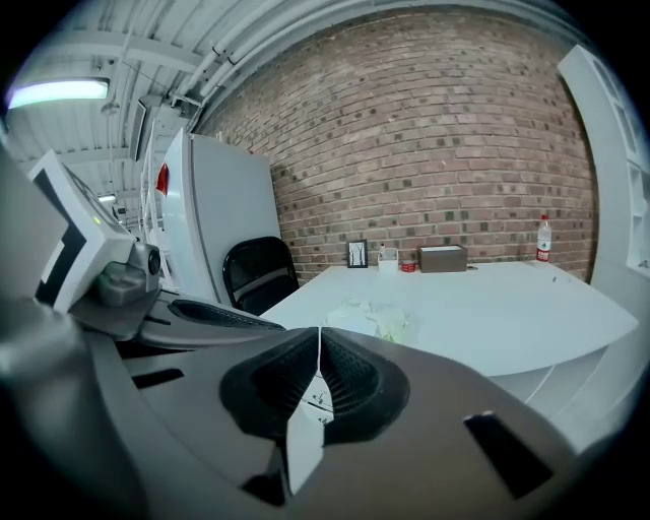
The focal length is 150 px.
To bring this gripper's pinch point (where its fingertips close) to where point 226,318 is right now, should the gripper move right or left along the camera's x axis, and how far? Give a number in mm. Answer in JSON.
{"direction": "left", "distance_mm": 71}

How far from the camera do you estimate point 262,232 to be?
2.657ft

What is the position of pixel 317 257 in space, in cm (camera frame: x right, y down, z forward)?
(-4.1, 1.5, 94.8)

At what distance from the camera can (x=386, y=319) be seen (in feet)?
0.92

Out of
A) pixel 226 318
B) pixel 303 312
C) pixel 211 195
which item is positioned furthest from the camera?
pixel 211 195

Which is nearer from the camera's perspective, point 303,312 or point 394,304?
point 394,304

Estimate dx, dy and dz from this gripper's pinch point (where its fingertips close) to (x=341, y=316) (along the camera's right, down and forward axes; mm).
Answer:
(46, 81, 212)

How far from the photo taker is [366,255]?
0.78m

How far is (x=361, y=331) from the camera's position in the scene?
0.894 ft

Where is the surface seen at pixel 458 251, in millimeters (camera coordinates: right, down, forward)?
(536, -14, 497)

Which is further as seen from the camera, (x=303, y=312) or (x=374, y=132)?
(x=374, y=132)

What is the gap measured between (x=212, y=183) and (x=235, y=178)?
0.13 metres

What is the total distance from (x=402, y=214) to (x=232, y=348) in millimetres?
780

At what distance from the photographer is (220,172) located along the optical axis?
577mm

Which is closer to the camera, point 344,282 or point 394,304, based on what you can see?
point 394,304

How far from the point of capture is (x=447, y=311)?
1.074 feet

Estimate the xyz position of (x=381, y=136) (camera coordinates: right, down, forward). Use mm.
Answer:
(282, -582, 618)

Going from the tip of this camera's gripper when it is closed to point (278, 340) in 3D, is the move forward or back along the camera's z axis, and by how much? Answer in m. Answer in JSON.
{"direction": "back", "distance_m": 0.023}

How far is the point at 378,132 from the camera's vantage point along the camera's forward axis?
618 mm

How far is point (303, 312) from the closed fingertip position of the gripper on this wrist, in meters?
0.39

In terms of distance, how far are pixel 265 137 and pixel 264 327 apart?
1263mm

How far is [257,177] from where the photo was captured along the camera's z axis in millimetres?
778

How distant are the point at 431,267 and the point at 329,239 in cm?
54.2

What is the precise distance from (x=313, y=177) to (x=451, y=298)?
0.86 m

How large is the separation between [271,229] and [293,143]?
22.02 inches

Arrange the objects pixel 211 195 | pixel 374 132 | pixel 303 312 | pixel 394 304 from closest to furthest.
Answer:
pixel 394 304, pixel 303 312, pixel 211 195, pixel 374 132

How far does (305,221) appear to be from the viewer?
92.7 cm
